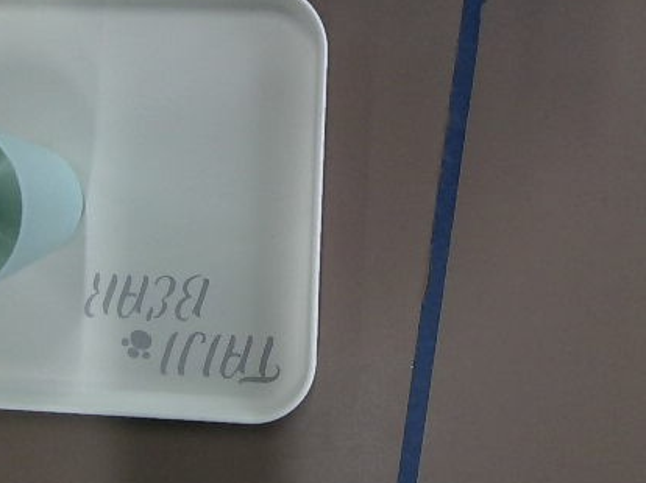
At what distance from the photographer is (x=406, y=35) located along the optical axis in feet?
1.181

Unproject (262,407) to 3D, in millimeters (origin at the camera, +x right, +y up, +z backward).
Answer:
(-31, -86, -379)

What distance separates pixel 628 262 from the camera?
1.190 ft

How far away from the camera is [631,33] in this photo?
0.352m

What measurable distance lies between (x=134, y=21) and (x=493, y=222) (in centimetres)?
21.0

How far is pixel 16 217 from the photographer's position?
381 millimetres

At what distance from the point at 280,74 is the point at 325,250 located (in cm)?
9.3

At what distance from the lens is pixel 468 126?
36.2 cm

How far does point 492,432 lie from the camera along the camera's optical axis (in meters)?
0.375

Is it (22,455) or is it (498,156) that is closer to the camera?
(498,156)

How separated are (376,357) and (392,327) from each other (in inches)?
0.69

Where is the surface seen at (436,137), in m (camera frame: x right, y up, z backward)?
(0.057, 0.053, -0.364)

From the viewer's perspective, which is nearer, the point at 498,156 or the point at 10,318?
the point at 498,156

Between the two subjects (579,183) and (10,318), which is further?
(10,318)

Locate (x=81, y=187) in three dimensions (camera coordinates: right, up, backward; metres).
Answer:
(-0.126, 0.028, -0.379)

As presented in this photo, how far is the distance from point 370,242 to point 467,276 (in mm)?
53

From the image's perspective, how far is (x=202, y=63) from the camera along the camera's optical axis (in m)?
0.368

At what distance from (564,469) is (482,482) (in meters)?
0.042

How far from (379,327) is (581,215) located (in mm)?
117

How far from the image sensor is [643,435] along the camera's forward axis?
37.0 cm

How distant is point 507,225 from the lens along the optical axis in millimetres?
365
